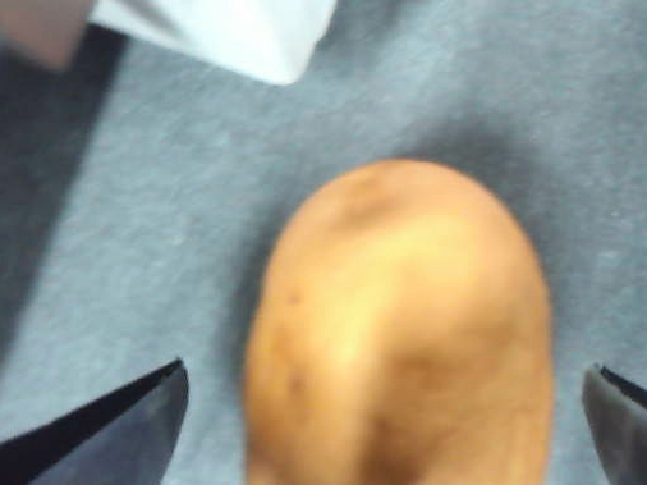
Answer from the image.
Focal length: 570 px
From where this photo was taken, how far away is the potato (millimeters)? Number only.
87
